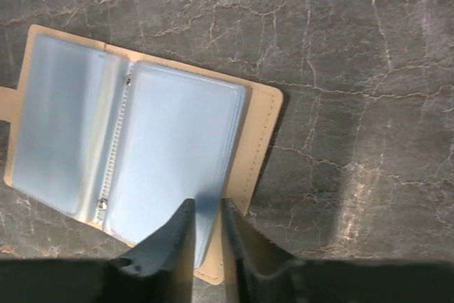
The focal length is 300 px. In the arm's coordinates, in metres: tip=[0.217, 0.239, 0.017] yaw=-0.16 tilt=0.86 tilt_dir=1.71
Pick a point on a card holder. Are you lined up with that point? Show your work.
Card holder: at (130, 123)
Spot straight below the gripper: (210, 204)
Offset right in the image ≈ -0.045 m
Offset up in the image ≈ 0.040 m
Image right, in the arm's axes = (cos(yaw), sin(yaw)) = (cos(-0.16), sin(-0.16)) = (0.987, -0.159)
Image up, in the arm's axes = (-sin(yaw), cos(yaw)) = (0.159, 0.987)
Move = offset right * image right + offset up * image up = -0.045 * (0.987, -0.159) + 0.040 * (0.159, 0.987) = (-0.038, 0.047) m
Goal = tip + move = (0.217, 0.239) + (-0.038, 0.047) = (0.179, 0.286) m
Distance to move = sqrt((-0.038)^2 + 0.047^2) = 0.060 m
Lined up (within 0.02 m)? 0.060 >= 0.02, so no
